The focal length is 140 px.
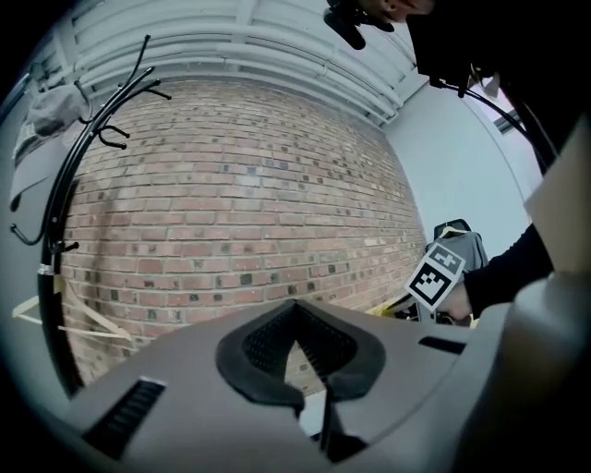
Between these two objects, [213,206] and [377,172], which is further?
[377,172]

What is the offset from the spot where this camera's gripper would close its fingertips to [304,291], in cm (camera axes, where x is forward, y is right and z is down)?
(43.6, 3.9, 18.6)

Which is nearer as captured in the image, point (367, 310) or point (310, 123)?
point (367, 310)

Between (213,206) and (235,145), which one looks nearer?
(213,206)

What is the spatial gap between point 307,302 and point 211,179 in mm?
608

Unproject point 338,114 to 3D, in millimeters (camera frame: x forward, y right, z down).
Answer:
(1087, 451, -1179)

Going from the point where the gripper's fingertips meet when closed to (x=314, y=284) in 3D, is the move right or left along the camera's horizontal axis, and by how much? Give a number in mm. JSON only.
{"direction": "right", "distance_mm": 85}

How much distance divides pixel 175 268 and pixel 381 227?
1.108 meters

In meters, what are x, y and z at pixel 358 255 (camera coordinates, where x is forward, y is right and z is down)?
(0.701, 0.354, 0.118)

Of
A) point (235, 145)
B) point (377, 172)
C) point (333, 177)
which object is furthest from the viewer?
point (377, 172)

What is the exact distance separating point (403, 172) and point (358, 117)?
0.829 m

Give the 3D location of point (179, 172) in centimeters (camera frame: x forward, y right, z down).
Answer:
(46.5, -47.7, -25.9)

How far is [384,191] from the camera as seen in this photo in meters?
0.975

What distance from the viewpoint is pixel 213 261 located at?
1.479ft

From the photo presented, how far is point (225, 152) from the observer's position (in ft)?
1.847

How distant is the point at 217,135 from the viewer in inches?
22.34

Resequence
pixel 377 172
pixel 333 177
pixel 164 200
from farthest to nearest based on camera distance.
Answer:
pixel 377 172 > pixel 333 177 > pixel 164 200

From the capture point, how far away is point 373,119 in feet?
4.811

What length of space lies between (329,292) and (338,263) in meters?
0.142

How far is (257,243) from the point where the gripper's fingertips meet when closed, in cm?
43.9

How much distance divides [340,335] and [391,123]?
2.419 m

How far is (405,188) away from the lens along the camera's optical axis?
46.94 inches

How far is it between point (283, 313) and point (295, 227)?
1.706 ft

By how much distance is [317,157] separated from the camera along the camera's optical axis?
30.30 inches

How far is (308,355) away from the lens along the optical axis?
0.281ft

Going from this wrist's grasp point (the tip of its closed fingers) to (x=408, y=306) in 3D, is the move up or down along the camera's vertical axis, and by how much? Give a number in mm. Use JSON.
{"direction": "down", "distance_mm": 85}

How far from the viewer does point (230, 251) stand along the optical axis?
0.480m
